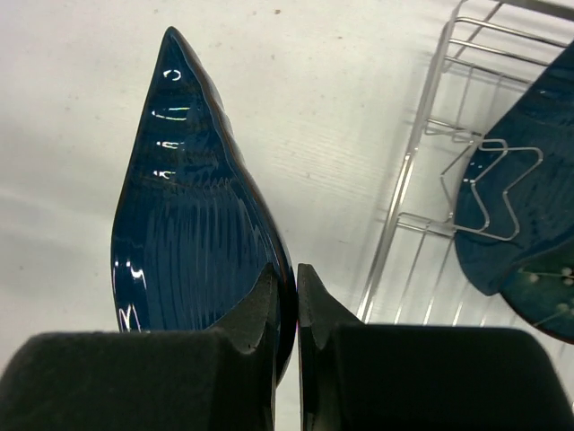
Query: Say how far the point at (x=186, y=233) is from the point at (x=280, y=85). Report lengths in millimetres.
Result: ~242 millimetres
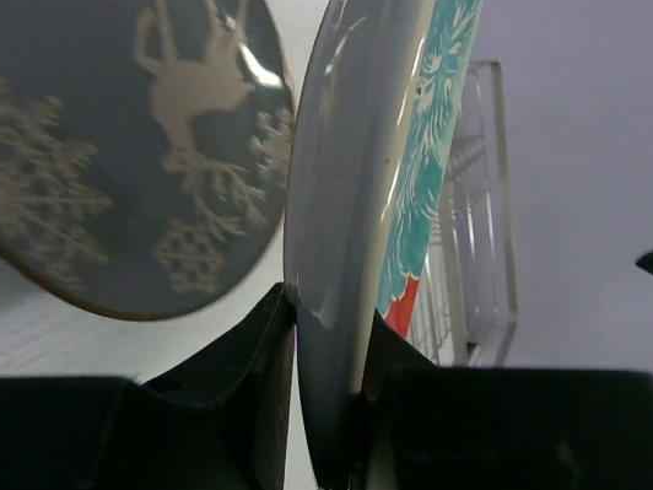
Query: Say how far the dark deer-patterned plate at (x=101, y=112) is from the held plate at (x=365, y=183). Report lengths in millimetres.
Result: ~170 millimetres
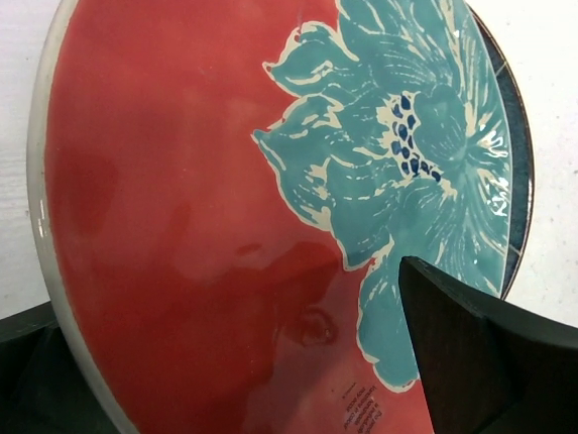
Query: Say how far the red plate at (x=205, y=176) is from the point at (x=105, y=160). Report lengths in millimetres.
Result: ~30 millimetres
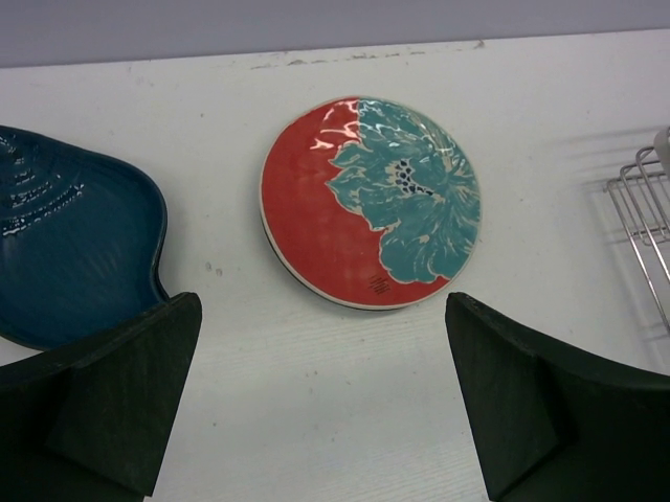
Query: Say how far the point at (x=180, y=132) is from the point at (x=273, y=159). Report lengths in millimetres.
Result: ~108 millimetres
